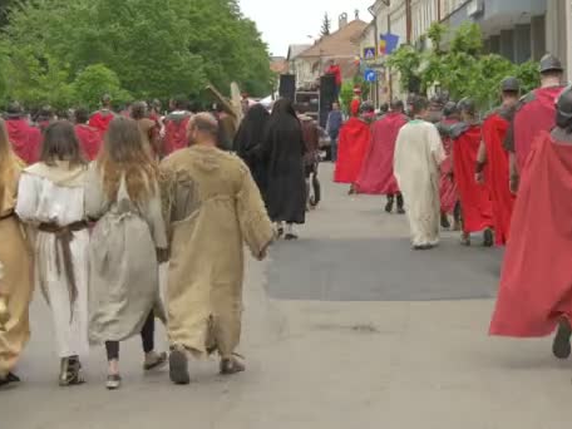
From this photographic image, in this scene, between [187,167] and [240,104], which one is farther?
[240,104]

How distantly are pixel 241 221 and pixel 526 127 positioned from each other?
2.93 m

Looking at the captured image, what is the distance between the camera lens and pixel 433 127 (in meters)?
18.9

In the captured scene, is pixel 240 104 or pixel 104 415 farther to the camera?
pixel 240 104

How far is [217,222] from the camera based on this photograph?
10.0m

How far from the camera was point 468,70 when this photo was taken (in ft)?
95.8

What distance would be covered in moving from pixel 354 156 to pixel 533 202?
2056 cm

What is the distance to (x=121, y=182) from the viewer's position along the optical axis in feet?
32.1

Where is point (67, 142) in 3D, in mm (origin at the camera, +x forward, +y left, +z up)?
(9839, 1308, 431)

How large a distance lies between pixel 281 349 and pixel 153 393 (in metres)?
1.80

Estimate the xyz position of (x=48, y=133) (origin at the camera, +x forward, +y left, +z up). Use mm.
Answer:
(9854, 1422, 484)

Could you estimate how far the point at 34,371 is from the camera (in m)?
10.5

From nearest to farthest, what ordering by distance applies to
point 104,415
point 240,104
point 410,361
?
point 104,415 → point 410,361 → point 240,104

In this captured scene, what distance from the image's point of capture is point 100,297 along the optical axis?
9794 millimetres

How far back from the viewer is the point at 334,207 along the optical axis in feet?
88.3

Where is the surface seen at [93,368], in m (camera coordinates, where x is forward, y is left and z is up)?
(10.67, 1.25, -1.00)

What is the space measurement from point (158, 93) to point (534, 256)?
5310cm

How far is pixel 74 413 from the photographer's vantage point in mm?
9012

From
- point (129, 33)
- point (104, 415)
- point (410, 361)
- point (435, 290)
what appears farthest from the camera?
point (129, 33)

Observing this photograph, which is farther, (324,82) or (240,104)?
(324,82)

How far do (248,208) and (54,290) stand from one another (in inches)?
50.2

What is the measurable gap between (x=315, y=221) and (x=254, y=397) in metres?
14.1

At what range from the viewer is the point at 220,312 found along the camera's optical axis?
9.99 metres
